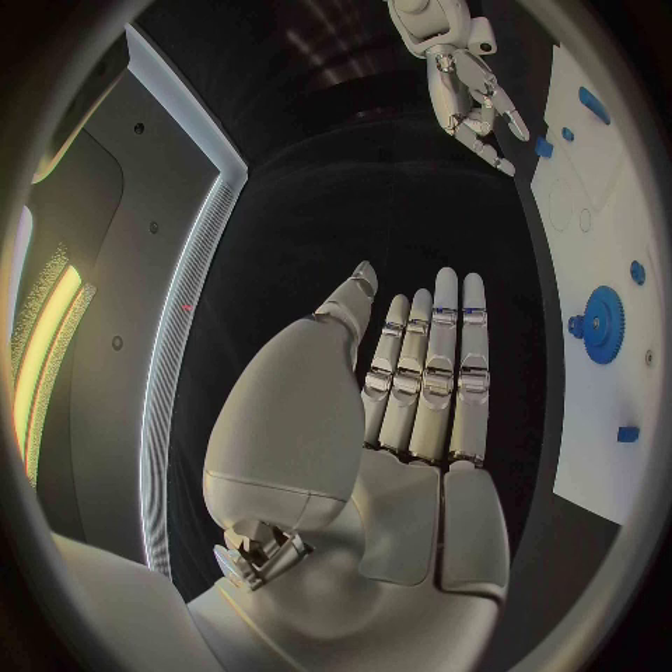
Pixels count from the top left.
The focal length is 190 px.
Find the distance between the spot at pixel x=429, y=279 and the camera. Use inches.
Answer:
18.3in from the camera.
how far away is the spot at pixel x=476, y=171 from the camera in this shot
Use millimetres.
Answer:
Around 494mm.
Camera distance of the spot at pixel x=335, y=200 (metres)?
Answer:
0.676m or so.
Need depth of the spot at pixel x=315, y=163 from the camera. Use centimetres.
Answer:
Depth: 80.3cm.
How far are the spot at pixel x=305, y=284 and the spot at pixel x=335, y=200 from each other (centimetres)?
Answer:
That's roughly 29.8cm.
